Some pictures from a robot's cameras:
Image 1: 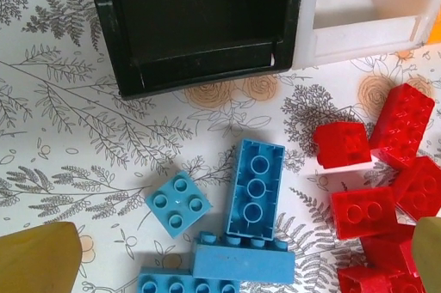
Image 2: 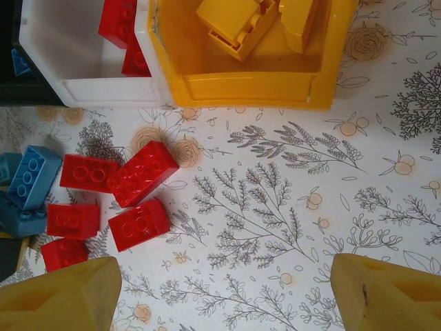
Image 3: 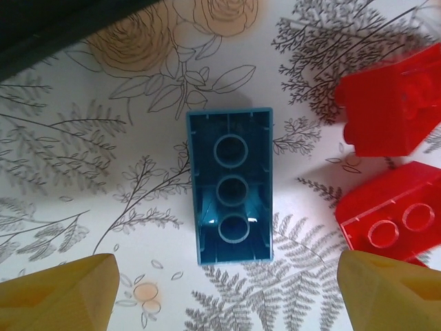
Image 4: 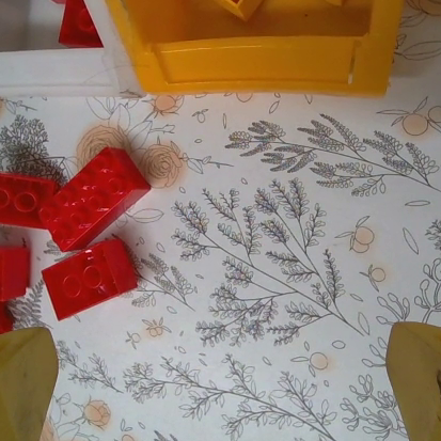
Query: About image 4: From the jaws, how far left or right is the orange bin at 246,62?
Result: About 13 mm to the right.
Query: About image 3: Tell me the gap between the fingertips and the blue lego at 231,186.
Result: 32 mm, roughly.
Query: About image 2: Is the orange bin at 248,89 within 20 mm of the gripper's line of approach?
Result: no
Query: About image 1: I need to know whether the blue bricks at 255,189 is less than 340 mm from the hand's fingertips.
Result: yes
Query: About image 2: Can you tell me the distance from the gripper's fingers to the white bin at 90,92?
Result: Looks like 216 mm.
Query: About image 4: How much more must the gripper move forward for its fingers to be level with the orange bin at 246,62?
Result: About 128 mm, forward only.
